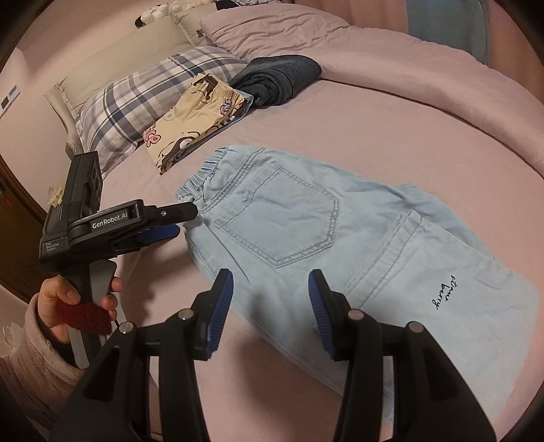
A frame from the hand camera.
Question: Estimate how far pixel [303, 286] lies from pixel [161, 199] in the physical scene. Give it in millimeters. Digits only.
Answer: 248

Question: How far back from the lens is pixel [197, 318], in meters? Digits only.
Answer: 0.070

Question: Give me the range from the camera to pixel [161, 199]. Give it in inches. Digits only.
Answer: 11.3

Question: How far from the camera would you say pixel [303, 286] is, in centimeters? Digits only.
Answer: 16.7

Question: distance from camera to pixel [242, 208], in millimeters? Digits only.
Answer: 217

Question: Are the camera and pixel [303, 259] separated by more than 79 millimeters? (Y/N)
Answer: Y

